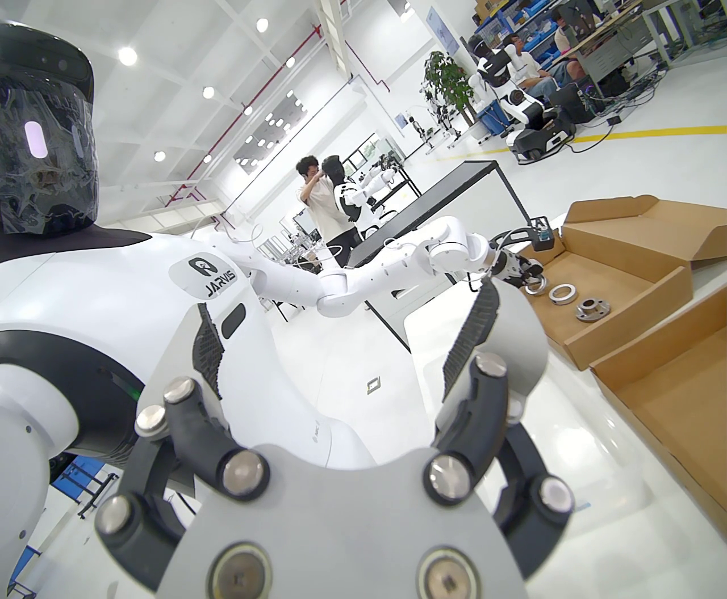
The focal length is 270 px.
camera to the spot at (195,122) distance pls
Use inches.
Roughly 187.3 inches from the viewpoint.

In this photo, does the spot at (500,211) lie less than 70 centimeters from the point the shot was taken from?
No

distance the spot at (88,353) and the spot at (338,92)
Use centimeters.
Roughly 636.6 centimeters in a straight line.

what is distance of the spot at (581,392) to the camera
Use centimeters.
I'd say 40.3 centimeters.

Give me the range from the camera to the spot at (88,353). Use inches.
That's 8.8 inches.

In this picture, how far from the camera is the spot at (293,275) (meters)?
Looks like 0.601 meters.

